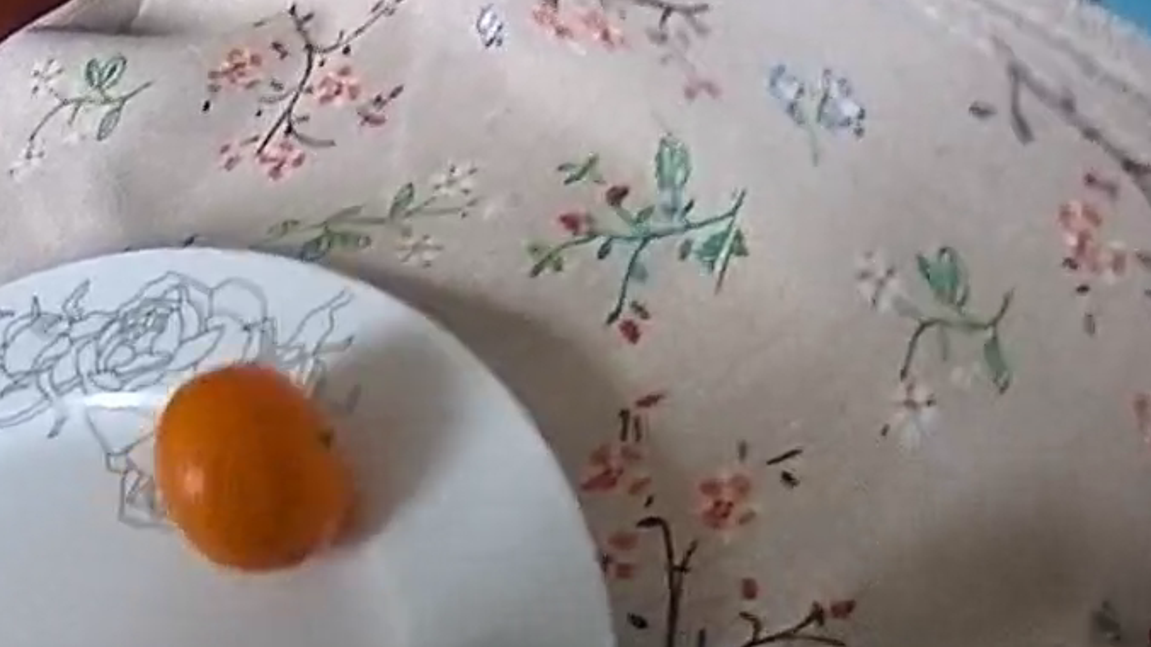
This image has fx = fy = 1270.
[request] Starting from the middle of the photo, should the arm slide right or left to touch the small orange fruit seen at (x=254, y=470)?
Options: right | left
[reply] left
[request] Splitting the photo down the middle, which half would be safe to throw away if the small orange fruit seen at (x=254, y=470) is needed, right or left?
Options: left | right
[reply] right
